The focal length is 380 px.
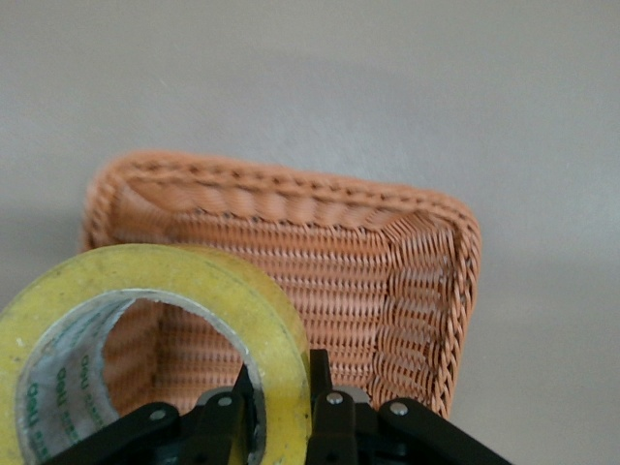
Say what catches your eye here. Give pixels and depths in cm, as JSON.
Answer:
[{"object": "basket", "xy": [426, 263], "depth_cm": 27.1}, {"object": "tape", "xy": [208, 292], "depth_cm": 11.5}]

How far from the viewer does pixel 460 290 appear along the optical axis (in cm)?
24.6

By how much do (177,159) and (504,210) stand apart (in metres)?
0.262

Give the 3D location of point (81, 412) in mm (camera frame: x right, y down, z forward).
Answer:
(-89, 69, 143)

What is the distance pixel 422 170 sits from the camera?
0.301m

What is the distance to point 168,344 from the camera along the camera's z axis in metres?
0.276

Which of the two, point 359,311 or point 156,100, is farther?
point 359,311

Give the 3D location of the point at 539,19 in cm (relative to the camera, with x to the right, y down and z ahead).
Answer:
(18.7, -17.6, 30.6)

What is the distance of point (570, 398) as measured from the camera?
0.345 meters

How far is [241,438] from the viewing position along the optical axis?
109 mm

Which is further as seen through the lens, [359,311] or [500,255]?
[500,255]

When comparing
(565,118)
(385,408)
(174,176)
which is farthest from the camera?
(565,118)

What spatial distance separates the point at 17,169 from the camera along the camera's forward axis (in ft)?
0.823

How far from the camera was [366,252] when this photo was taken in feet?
0.956

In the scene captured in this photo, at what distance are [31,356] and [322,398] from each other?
90 mm

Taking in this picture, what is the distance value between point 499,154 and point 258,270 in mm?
253

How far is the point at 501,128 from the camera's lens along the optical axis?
30.9cm

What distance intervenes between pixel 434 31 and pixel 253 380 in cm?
29.2
